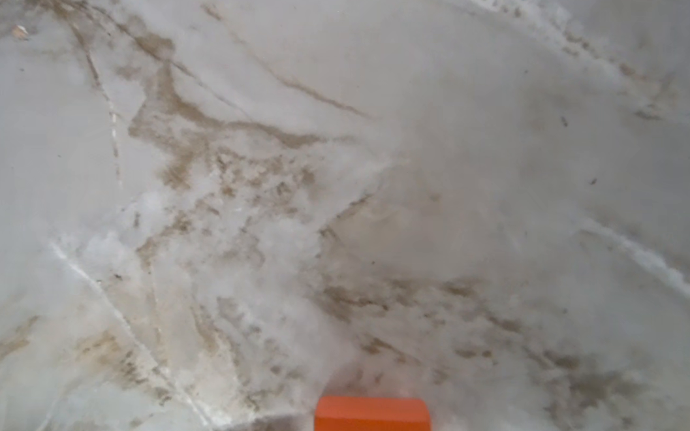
### Work out how far the point at 220,422 is from the camera's viewpoint.
12.6 cm

### Is the point at 303,95 less than 9.2 cm out from the lens? True or false?
false

### What's the camera's distance to the point at 426,360?
12.6 cm

### What's the depth of the point at 559,318 in this frame?
12.5 cm

### Tell me how far into the scene the point at 233,40 sits, measured from the camera.
13.4 cm

### Find the distance between the point at 501,272 and the point at 220,422.
9.1 cm

### Camera distance of the point at 501,272?
12.6 cm

